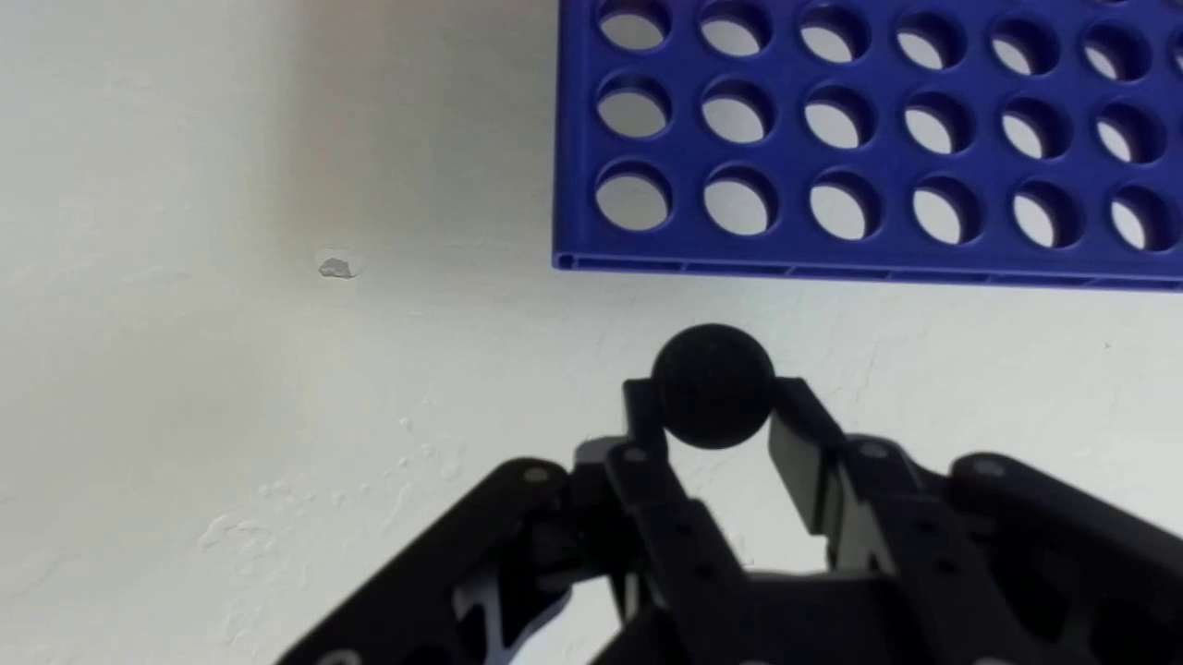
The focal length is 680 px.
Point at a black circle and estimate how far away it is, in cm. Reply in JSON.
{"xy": [713, 386], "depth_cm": 16.7}
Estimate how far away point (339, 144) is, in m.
0.29
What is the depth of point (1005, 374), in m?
0.39
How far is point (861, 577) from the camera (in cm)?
9.7
